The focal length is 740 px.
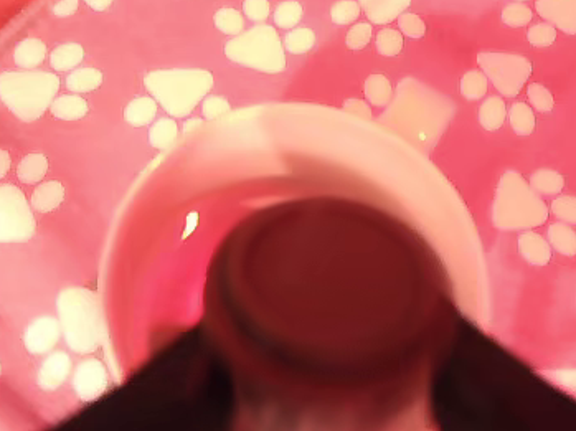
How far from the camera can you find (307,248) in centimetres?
11.2

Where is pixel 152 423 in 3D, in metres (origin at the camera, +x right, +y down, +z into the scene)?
(-0.016, 0.024, 0.088)

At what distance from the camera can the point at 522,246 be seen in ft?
0.793

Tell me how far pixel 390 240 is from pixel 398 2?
0.576 feet

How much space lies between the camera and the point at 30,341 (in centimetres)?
22.6

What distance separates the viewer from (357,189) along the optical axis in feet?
0.602

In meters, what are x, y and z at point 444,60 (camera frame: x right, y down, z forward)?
(0.056, -0.055, 0.261)

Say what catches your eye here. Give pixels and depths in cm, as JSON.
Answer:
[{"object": "coffee capsule", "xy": [327, 298], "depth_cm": 10.6}]

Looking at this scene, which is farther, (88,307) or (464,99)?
(464,99)

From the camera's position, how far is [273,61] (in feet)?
0.844

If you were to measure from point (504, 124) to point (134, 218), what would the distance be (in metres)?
0.146

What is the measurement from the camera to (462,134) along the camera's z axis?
252mm

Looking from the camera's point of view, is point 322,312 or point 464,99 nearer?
point 322,312

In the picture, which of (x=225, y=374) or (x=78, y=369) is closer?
(x=225, y=374)

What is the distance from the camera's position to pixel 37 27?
25.4 centimetres

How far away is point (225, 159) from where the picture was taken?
17.6cm

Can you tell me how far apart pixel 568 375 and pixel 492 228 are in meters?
0.049

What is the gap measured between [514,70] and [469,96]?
0.79 inches
